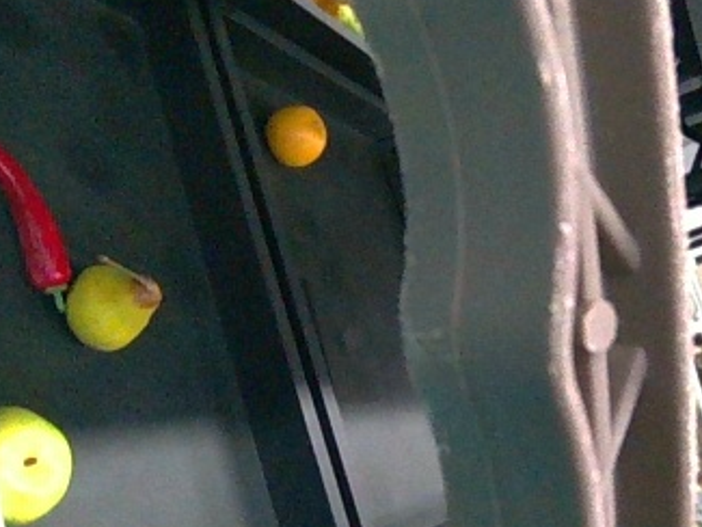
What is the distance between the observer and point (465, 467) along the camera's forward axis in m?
0.07

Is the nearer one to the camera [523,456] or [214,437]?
[523,456]

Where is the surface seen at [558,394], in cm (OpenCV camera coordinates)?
(1.5, 1.0, 6.2)

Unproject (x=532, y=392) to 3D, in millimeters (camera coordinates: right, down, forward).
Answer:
(13, 10, 62)

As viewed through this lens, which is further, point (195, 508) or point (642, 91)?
point (195, 508)

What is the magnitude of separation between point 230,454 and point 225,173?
30.7cm

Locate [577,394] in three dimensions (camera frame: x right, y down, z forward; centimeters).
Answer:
(1.7, 1.0, 6.2)

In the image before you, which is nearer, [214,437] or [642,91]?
[642,91]

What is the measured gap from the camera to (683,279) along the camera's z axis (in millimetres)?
68

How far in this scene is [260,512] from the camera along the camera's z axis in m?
0.87

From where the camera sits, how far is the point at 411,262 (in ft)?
0.23

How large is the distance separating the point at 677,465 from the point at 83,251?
77.4 centimetres

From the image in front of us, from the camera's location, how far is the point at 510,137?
65mm

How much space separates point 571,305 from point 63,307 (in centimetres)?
71.2

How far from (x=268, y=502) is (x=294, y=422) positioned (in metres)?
0.09

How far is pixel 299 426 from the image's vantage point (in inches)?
35.51

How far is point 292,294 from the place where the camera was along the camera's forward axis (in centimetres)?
97.3

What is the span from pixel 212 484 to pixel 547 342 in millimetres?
806

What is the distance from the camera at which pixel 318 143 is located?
123.3 centimetres

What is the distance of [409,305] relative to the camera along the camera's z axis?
0.07m

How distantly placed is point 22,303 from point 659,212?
2.301ft
